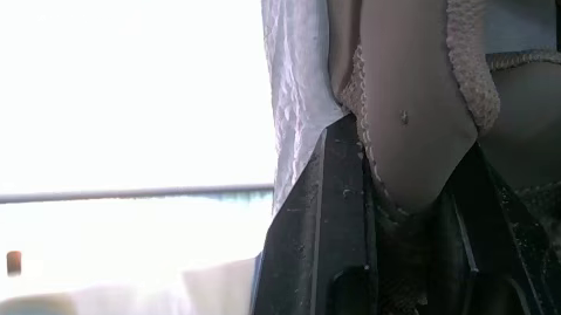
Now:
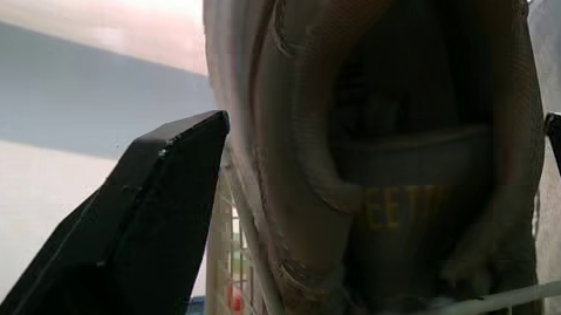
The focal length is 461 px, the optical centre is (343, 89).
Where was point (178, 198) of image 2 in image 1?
on the gripper
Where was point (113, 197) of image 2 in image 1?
on the gripper
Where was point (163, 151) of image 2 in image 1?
on the gripper
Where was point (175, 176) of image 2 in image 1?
on the gripper
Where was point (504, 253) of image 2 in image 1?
on the gripper
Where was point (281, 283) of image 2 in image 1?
on the gripper
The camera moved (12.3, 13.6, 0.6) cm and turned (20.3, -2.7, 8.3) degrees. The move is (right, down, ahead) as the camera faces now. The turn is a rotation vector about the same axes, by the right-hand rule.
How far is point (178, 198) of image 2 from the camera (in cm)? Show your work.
Match in image 1: it moves with the camera, so can't triangulate
Estimated depth ≈ 7.3 cm
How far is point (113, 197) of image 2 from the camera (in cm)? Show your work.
Match in image 1: it moves with the camera, so can't triangulate
Estimated depth ≈ 6.4 cm
